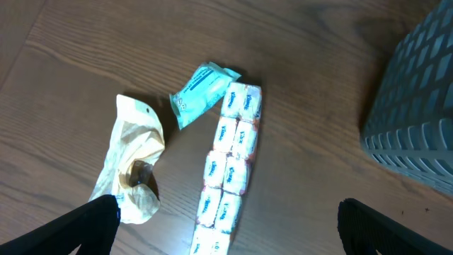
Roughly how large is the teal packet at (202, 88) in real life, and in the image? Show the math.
Actual size ≈ 11.4 cm
Opposite edges: (176, 115), (224, 68)
Size in pixels = √((224 − 176)² + (115 − 68)²) = 67 px
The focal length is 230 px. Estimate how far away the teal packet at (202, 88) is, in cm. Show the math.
Distance = focal length × actual size / size in pixels = 230 × 11.4 / 67 = 39.1 cm
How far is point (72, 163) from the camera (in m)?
0.425
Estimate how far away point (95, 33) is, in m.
0.457
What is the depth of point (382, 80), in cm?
37.7
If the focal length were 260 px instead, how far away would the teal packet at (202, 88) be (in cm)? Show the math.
Distance = focal length × actual size / size in pixels = 260 × 11.4 / 67 = 44.2 cm
